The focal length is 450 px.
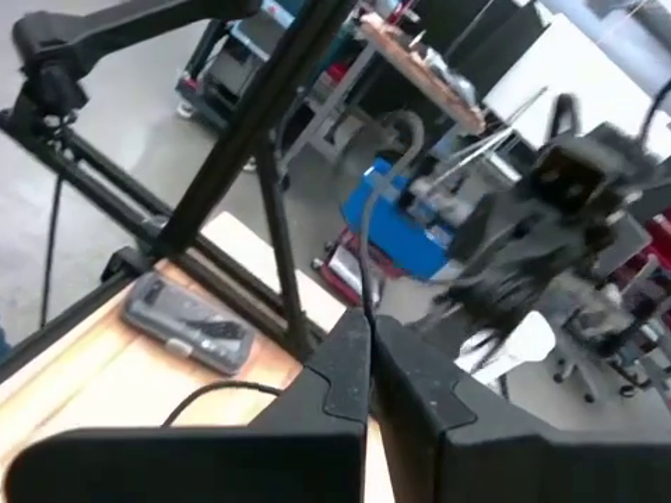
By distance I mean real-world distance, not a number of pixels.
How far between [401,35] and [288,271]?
216.4 centimetres

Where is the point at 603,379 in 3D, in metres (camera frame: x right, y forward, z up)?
(2.224, 3.753, -1.064)

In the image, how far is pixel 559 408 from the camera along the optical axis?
300.1 centimetres

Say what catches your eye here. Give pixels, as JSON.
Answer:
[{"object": "cord", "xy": [364, 249]}]

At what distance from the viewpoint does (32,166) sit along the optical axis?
156.6 cm

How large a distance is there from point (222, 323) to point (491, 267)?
0.391 metres

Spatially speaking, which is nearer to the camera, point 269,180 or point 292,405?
point 292,405

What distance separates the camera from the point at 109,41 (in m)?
0.542

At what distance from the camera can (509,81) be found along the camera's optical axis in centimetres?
427.1

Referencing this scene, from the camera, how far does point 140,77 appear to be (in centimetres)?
244.1

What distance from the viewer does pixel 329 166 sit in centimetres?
324.7

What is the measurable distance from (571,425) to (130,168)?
301.1cm

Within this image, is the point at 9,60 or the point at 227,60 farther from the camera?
the point at 227,60

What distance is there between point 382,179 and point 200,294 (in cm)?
162.8

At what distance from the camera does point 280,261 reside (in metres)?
0.576

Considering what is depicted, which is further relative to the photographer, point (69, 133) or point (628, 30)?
point (628, 30)

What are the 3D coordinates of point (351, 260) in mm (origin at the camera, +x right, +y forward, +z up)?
(81, 2289, -46)

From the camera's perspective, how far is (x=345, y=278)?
217.9 cm
